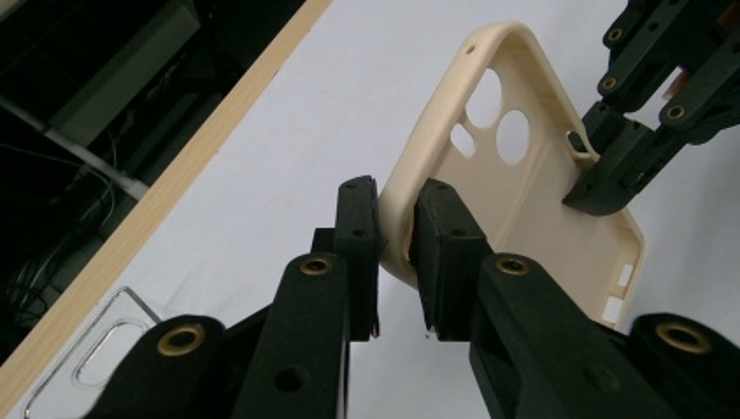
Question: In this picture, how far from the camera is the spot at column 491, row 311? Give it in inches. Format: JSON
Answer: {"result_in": 2.8}

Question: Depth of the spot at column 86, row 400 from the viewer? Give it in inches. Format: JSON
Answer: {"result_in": 12.9}

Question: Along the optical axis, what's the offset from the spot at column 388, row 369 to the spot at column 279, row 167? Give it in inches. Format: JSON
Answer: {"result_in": 5.4}

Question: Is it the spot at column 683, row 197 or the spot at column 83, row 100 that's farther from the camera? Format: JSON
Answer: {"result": "spot at column 83, row 100"}

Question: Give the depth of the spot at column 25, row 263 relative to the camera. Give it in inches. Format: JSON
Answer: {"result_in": 62.4}

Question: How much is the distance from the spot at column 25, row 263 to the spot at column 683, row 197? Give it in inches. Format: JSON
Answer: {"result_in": 84.2}

